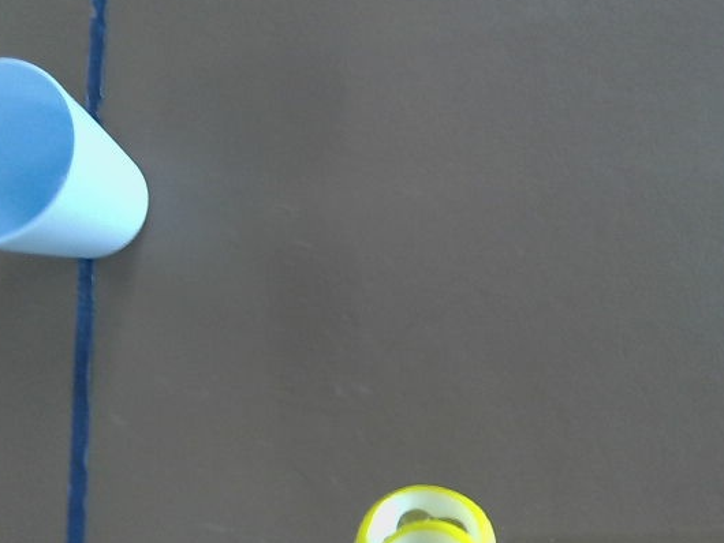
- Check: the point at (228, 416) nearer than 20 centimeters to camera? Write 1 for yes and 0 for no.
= 0
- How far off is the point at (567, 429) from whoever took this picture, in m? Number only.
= 0.287
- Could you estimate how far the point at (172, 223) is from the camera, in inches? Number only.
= 12.9
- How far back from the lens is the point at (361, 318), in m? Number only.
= 0.307
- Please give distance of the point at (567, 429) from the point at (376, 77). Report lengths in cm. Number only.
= 19.6
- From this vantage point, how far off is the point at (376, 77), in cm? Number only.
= 32.4
